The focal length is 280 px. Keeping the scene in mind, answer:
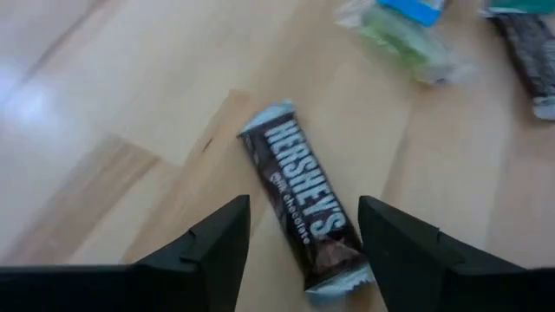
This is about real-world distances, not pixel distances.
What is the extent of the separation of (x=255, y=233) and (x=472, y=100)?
0.129 metres

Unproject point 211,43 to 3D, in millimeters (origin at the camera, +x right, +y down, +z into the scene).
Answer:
(-38, -64, 155)

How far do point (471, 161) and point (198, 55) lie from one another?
0.486 ft

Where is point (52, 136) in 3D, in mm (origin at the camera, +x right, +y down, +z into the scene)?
(-108, -11, 132)

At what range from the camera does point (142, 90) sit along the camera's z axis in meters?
0.143

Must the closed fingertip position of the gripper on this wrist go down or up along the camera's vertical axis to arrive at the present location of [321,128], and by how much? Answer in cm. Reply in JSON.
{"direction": "up", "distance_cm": 3.4}

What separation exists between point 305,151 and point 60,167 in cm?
11.2

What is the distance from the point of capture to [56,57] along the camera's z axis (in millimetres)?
149

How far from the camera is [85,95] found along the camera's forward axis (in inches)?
5.56

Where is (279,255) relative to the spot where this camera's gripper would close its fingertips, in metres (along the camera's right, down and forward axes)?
(-0.010, 0.021, 0.006)

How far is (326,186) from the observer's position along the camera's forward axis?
11.6 cm

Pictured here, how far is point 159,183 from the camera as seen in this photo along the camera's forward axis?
4.93 inches

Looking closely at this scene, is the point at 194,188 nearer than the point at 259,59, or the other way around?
the point at 194,188

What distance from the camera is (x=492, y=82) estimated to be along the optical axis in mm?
149

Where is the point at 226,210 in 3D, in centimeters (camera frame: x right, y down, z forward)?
(-1.7, 1.6, 8.9)

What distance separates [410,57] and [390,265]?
112mm

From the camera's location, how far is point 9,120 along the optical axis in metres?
0.135

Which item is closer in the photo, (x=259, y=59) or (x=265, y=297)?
(x=265, y=297)

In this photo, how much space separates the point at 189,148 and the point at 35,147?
0.237ft

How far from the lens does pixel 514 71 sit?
152 millimetres

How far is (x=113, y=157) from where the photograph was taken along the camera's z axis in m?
0.129

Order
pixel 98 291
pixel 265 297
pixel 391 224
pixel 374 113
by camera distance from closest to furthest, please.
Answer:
1. pixel 98 291
2. pixel 391 224
3. pixel 265 297
4. pixel 374 113

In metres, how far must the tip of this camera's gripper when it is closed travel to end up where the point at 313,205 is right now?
0.005

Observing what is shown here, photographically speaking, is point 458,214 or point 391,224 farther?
point 458,214

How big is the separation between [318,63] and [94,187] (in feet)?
0.409

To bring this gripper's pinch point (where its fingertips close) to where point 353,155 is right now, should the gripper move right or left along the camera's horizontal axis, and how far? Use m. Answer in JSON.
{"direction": "right", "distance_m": 0.024}

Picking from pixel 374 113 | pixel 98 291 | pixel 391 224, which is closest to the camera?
pixel 98 291
